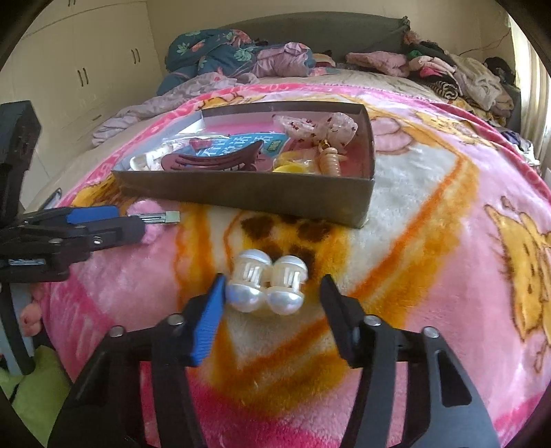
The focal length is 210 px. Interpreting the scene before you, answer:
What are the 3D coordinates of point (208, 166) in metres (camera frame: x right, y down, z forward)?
(-0.061, -0.056, 0.185)

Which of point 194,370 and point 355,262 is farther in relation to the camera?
point 355,262

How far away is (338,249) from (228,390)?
11.2 centimetres

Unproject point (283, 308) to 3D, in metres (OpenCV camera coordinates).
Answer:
(0.005, 0.041, 0.100)

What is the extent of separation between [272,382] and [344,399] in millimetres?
39

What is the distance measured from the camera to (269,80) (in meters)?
0.925

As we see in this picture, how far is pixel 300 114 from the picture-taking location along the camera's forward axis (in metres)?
0.304

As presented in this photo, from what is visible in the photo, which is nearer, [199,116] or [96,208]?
[96,208]

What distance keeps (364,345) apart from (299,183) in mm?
103

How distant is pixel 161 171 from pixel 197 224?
61mm

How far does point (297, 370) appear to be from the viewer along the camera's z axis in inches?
3.63

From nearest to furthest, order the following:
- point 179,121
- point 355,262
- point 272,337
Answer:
point 272,337 → point 355,262 → point 179,121

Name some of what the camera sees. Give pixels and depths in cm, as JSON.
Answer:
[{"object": "shallow cardboard tray", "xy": [240, 192], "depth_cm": 16.0}, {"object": "pink cartoon blanket", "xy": [447, 275], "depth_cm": 10.3}, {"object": "metal clasp", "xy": [161, 216], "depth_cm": 16.1}, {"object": "spotted bow", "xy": [317, 127], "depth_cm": 19.1}]

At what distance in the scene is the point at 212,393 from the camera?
87 millimetres

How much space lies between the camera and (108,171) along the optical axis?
0.345 m

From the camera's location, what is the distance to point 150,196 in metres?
0.216

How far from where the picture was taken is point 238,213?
0.172 m

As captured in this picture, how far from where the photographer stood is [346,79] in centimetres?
81.6
